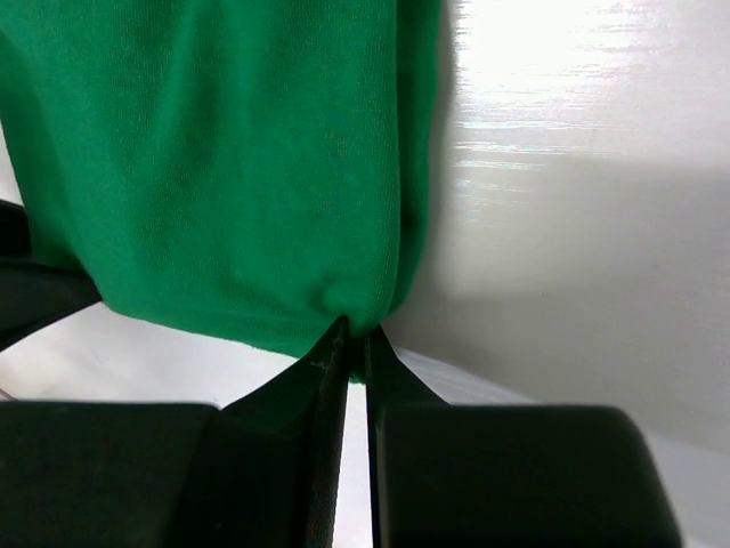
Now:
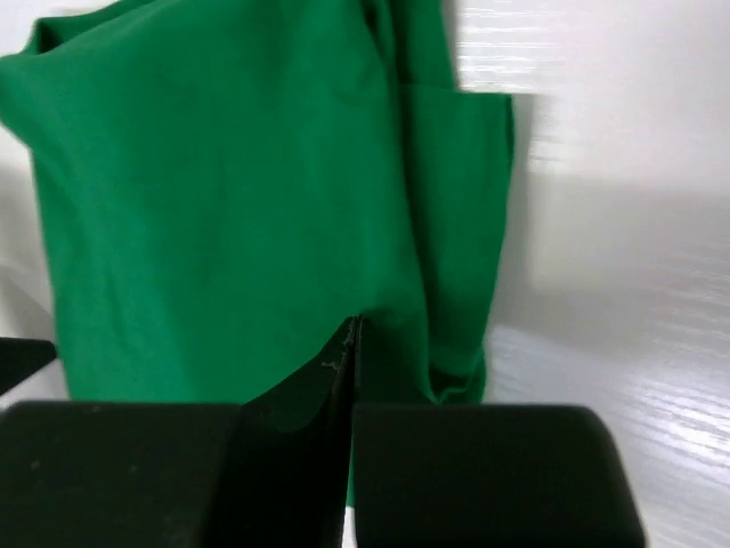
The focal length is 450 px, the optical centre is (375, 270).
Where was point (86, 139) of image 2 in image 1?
out of view
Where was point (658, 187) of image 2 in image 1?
out of view
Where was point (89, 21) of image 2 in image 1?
out of view
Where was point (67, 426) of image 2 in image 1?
on the gripper
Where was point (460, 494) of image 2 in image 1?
on the gripper
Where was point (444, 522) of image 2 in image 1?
on the gripper
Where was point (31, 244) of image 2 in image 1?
out of view
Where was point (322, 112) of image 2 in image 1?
out of view
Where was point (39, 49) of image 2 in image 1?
out of view
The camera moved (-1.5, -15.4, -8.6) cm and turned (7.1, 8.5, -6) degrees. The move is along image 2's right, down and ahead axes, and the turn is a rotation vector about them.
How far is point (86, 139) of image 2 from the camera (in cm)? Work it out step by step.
Match in image 1: out of view, so can't triangulate
Depth by eye ≈ 16.4 cm
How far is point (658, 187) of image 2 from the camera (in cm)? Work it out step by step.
Match in image 1: out of view, so can't triangulate
Depth by eye ≈ 12.2 cm
